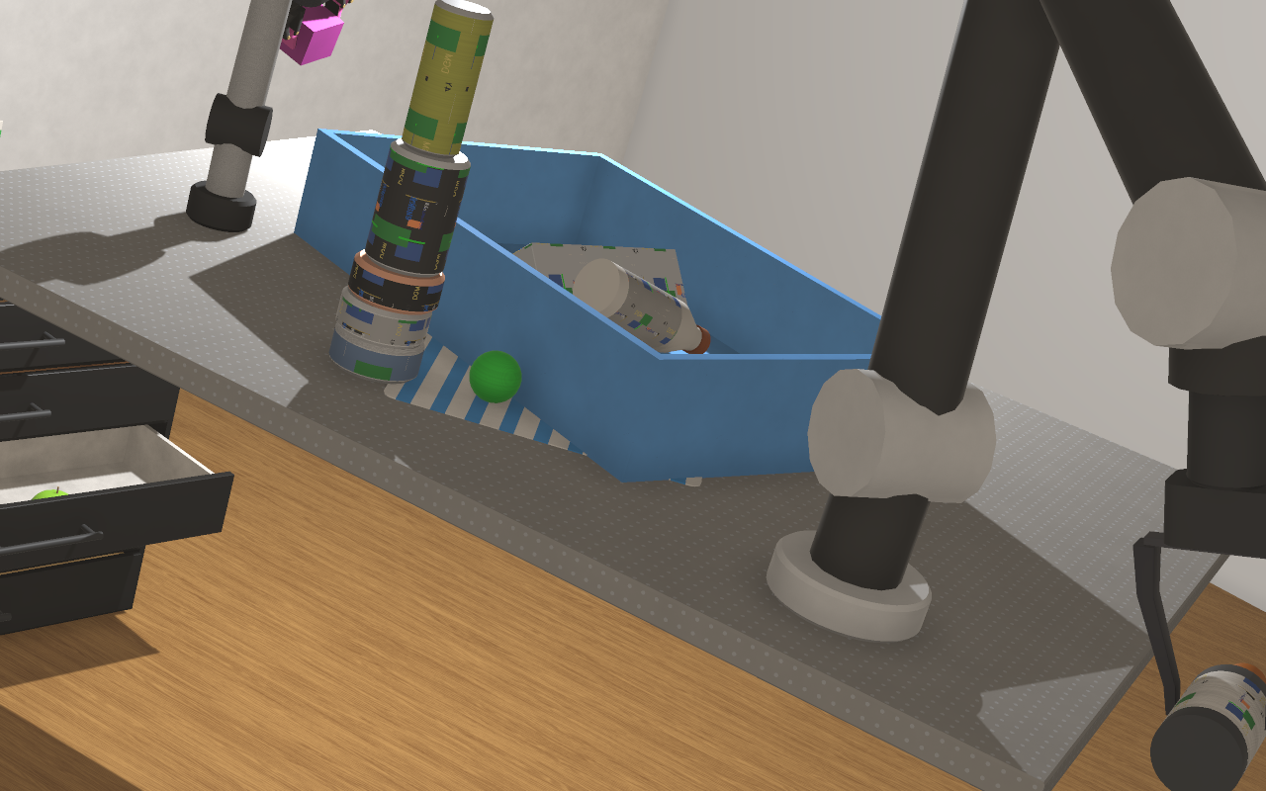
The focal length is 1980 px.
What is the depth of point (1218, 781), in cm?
122.4
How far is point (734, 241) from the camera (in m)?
2.203
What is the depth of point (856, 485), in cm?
155.3
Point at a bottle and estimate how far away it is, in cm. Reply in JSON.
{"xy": [640, 307], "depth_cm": 188.3}
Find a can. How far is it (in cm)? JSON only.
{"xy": [394, 288], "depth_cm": 178.0}
